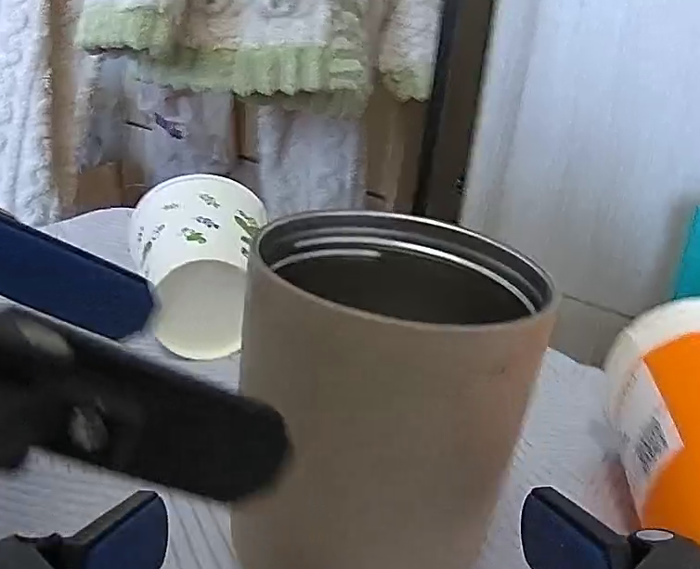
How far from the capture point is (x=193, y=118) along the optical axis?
49.59 inches

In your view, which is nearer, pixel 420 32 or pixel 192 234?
pixel 192 234

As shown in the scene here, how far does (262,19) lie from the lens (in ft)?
2.348

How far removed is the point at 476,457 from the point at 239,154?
1250 mm

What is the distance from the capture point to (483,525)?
0.557 ft

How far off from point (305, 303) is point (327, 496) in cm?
4.7

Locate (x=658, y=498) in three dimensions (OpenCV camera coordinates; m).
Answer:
(0.099, 0.067, 0.197)

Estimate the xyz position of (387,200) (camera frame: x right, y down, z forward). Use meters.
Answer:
(0.065, -0.146, 1.190)

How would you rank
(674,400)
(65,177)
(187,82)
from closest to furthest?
(674,400) → (187,82) → (65,177)

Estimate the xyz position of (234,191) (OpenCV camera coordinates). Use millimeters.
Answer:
(-58, -47, 344)

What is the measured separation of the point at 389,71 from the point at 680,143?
401 millimetres

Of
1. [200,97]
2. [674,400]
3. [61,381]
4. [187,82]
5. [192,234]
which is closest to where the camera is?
[61,381]

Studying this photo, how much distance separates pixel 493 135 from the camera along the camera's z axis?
946 mm

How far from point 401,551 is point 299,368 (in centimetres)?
5.3

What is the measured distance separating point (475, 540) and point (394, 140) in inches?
40.24

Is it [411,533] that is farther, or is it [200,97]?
[200,97]

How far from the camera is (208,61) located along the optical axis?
0.726 meters

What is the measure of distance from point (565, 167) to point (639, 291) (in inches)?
7.82

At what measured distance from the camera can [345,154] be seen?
1065mm

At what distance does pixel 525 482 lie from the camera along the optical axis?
254mm

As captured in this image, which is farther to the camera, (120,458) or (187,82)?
(187,82)

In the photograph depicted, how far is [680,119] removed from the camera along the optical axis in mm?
815

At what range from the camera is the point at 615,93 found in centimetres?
84.9
